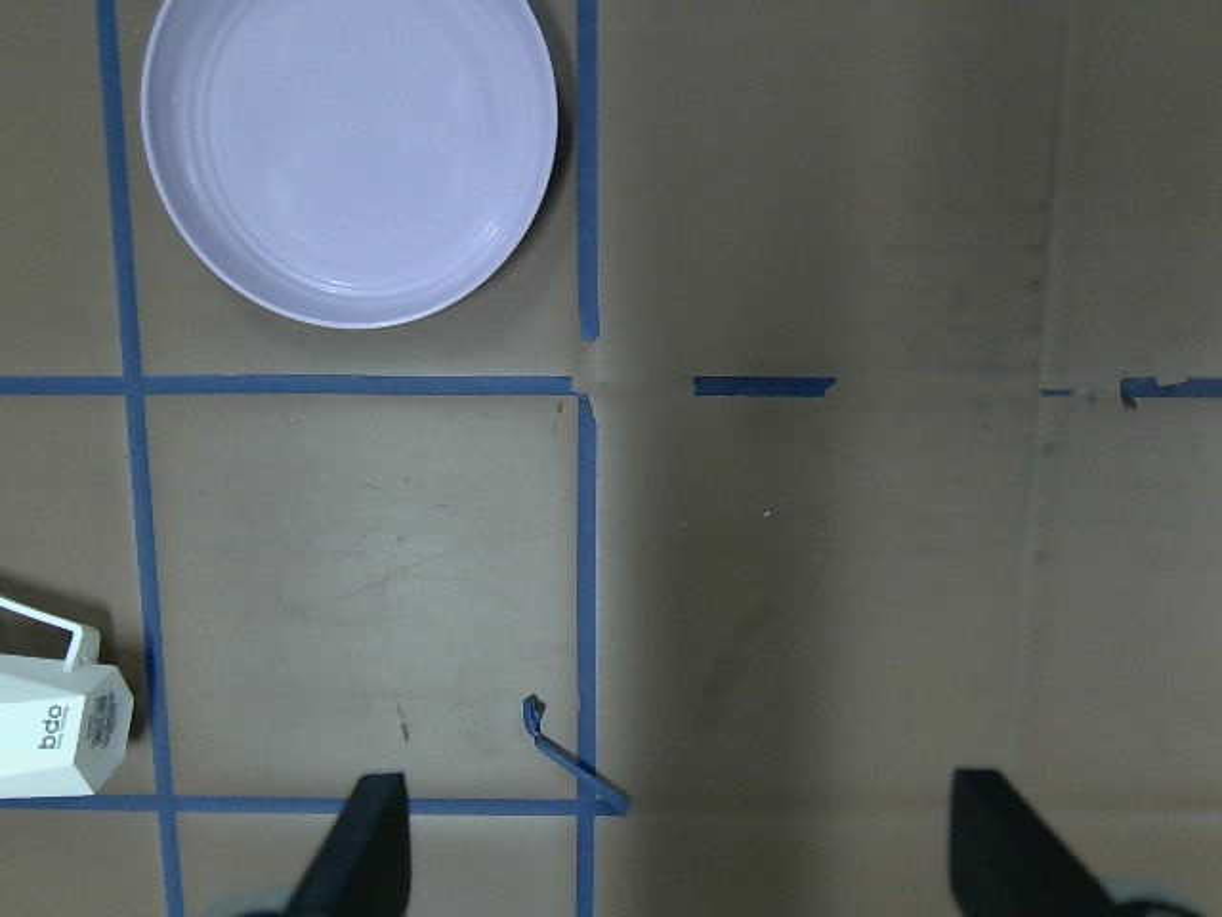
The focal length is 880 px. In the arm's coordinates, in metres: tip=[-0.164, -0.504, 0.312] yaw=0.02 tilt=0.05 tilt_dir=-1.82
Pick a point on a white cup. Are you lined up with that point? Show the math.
White cup: at (58, 736)
Going straight down, the gripper lands at: (647, 480)
Gap right in the image ≈ -0.291 m
Gap up in the image ≈ -0.115 m
Image right, in the arm's axes = (cos(yaw), sin(yaw)) = (cos(0.02), sin(0.02)) = (1.000, 0.020)
Image up, in the arm's axes = (-sin(yaw), cos(yaw)) = (-0.020, 1.000)
Move = gap right × image right + gap up × image up = -0.291 × (1.000, 0.020) + (-0.115) × (-0.020, 1.000) = (-0.289, -0.121) m
Target = tip + move = (-0.164, -0.504) + (-0.289, -0.121) = (-0.453, -0.625) m
Length of the move = √((-0.289)² + (-0.121)²) = 0.313 m
Lined up (within 0.02 m)? 0.313 ≥ 0.02, so no
